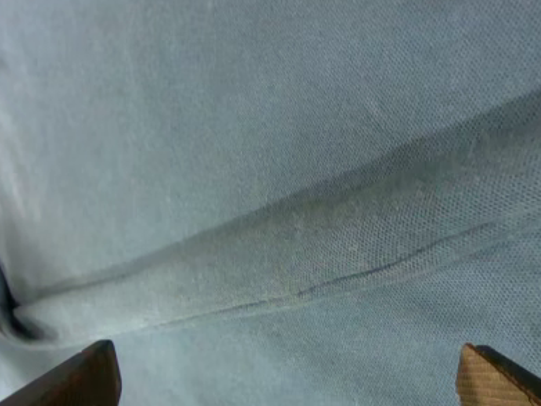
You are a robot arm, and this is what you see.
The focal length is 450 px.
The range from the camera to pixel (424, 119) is 14 cm.
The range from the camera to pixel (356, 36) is 15 cm.
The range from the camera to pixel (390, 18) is 14 cm.
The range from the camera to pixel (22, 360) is 37 cm.
